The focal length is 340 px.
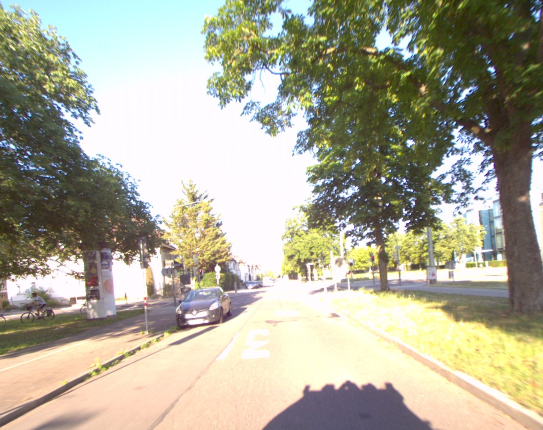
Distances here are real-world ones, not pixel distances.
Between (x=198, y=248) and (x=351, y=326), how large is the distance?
38244 millimetres

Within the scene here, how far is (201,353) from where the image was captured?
7.87 meters

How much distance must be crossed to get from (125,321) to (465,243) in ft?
184

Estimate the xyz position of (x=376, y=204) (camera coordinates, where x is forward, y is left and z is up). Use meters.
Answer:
(16.61, -4.99, 0.44)

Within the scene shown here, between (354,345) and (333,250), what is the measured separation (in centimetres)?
4806

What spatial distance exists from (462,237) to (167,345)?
5902 cm

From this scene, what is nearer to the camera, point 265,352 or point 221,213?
point 265,352

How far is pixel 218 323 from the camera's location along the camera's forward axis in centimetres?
1239

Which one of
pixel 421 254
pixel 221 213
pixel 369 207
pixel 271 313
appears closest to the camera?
pixel 271 313

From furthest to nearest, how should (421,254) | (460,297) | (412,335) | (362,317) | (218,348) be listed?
1. (421,254)
2. (460,297)
3. (362,317)
4. (218,348)
5. (412,335)

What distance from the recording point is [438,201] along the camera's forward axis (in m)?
19.1

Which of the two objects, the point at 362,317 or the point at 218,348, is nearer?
the point at 218,348

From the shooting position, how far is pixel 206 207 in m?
51.1

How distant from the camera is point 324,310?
15.5 metres

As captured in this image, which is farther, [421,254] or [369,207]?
[421,254]

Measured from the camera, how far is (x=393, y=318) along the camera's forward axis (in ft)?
31.6

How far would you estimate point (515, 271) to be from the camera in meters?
7.47

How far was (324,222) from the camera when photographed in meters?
21.5

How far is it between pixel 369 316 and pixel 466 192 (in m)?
5.10

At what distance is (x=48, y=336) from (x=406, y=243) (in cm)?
7201

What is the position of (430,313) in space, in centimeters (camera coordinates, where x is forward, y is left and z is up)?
(1013, -491, -302)

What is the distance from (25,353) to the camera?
9542mm

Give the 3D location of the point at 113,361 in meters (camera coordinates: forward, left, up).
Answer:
(7.68, 3.76, -3.45)
